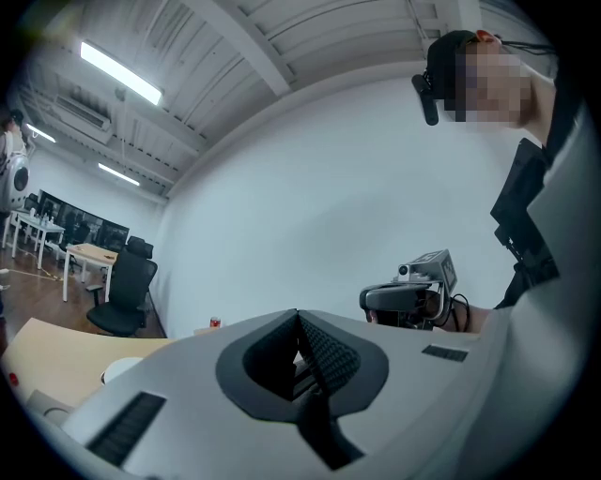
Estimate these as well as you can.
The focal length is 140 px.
What's farther from the viewpoint: the surface at column 395, row 134 or the surface at column 290, row 147? Answer: Out of the surface at column 395, row 134 and the surface at column 290, row 147, the one further from the camera is the surface at column 290, row 147.
What's the distance to the surface at column 347, row 136 from the camera position? Answer: From the viewpoint of this photo, the surface at column 347, row 136 is 0.653 m away.
The surface at column 420, row 238 — depth? Answer: In camera coordinates, the surface at column 420, row 238 has a depth of 0.386 m.
how far is it the surface at column 290, row 147 to the surface at column 347, row 136 Answer: The vector from the surface at column 290, row 147 to the surface at column 347, row 136 has a length of 0.393 m.
